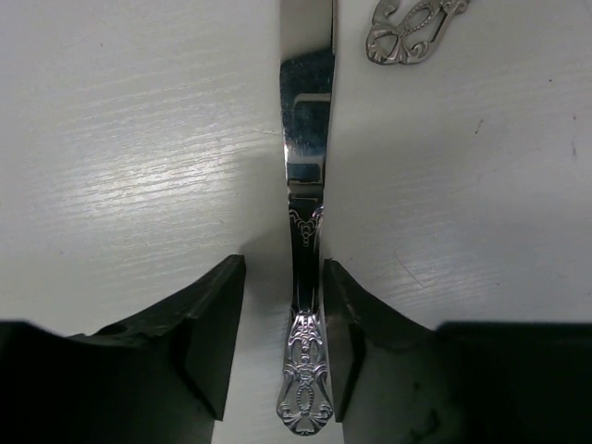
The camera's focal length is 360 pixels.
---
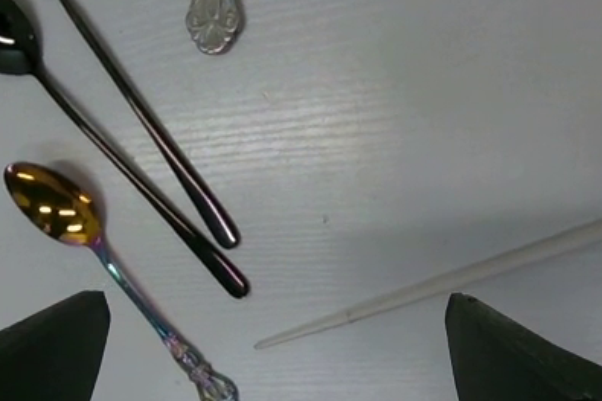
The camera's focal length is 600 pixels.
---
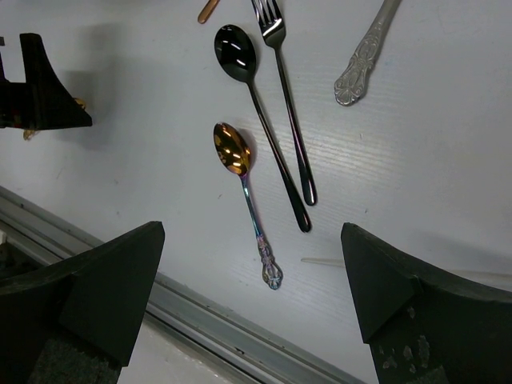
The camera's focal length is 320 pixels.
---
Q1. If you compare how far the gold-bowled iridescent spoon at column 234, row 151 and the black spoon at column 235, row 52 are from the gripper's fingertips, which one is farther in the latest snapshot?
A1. black spoon

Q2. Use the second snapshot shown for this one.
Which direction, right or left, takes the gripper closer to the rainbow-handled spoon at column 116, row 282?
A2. left

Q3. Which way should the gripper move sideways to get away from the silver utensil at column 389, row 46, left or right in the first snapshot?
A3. left

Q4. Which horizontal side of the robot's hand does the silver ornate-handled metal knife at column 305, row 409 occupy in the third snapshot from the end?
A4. right

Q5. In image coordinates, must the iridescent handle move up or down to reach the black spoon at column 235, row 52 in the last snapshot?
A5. up

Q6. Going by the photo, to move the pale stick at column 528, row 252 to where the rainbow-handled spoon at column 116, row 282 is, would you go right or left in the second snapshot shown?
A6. left

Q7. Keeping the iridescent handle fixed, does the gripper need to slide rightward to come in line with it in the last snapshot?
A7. yes

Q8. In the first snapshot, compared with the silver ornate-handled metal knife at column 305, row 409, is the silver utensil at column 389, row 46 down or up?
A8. up

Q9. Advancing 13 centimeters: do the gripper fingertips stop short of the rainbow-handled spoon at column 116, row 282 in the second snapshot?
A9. no

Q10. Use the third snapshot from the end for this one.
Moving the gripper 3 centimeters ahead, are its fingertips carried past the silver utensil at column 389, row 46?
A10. no

